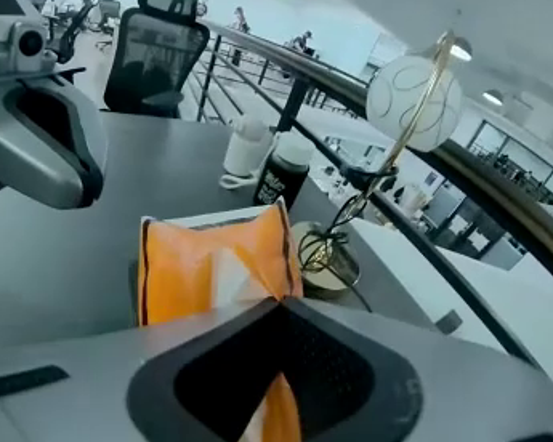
| Euclidean distance point [170, 197] to point [350, 252] (m) | 0.342 |
| closer: point [61, 204] or point [350, 252] | point [61, 204] |
| point [165, 26] distance from lens (m) | 0.923 |
